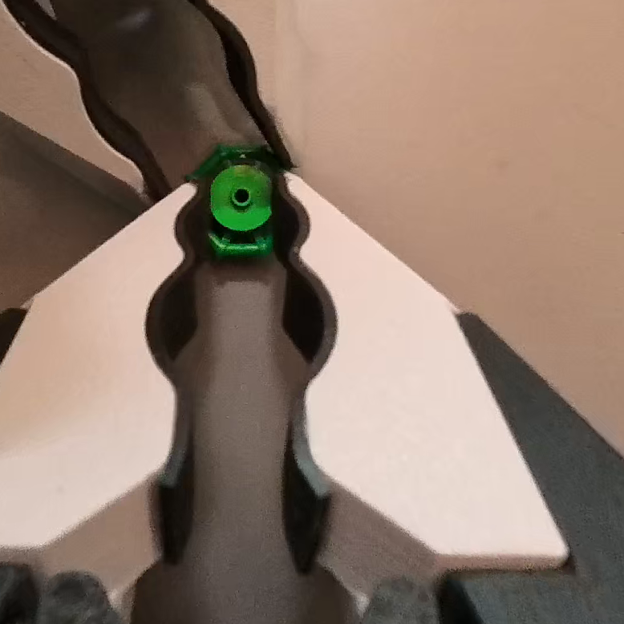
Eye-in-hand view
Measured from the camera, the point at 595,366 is 0.16 m away.
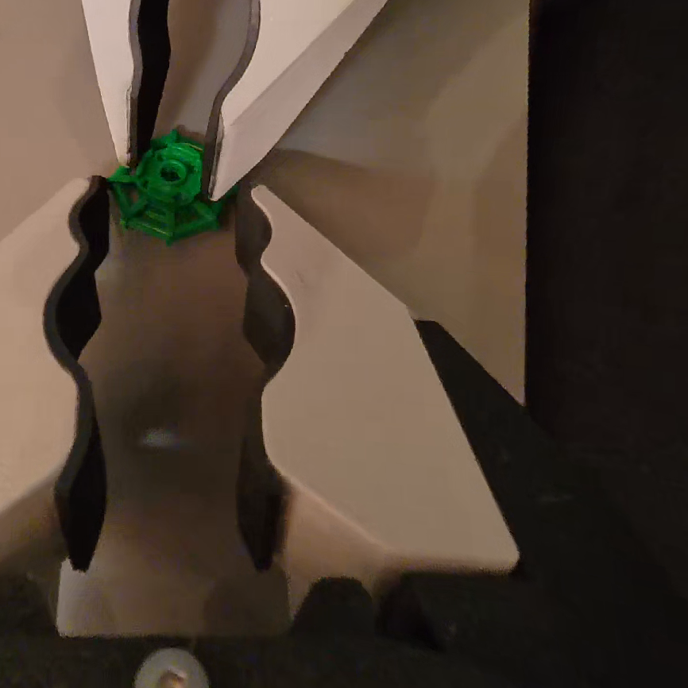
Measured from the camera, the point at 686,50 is 0.18 m away.
